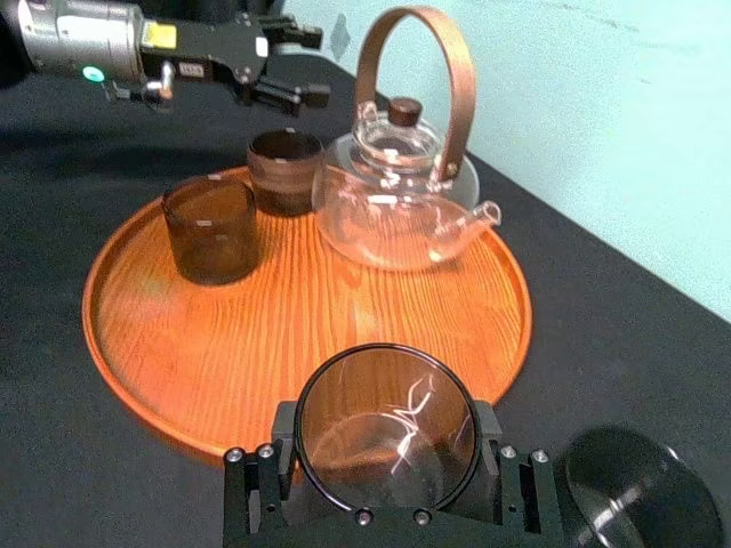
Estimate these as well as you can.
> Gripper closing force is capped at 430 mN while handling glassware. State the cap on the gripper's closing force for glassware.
The gripper's closing force is capped at 430 mN.
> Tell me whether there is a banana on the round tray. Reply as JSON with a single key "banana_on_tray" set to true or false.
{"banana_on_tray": false}
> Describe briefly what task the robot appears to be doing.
Arranging a tea set on a tray
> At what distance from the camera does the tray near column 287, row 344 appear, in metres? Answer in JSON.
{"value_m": 0.306}
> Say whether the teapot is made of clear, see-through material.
Yes, it's see-through.
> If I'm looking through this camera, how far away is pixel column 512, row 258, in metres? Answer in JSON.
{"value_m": 0.377}
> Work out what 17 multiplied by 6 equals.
It equals 102
